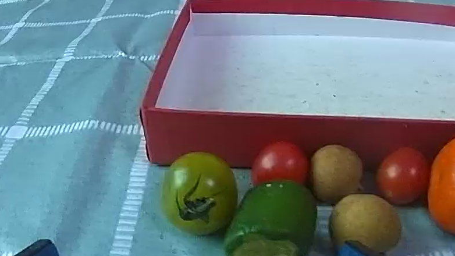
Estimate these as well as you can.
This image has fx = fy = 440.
Input: Quick one: is the cut green fruit at (269, 236) closer to the lens than the tray at (369, 75), or farther?
Output: closer
Input: Reply with right or left: which side of the tray at (369, 75) is the green tomato at (198, 186) on in the image?
Output: left
Input: Quick one: in the image, is the cut green fruit at (269, 236) down or up from the tray at (369, 75)?
Output: down
Input: Based on the image, is the green tomato at (198, 186) less than 1 cm across?
Output: no
Input: Someone wants to drag the tray at (369, 75) to the cut green fruit at (269, 236). Do they drag it right or left in the picture?
Output: left
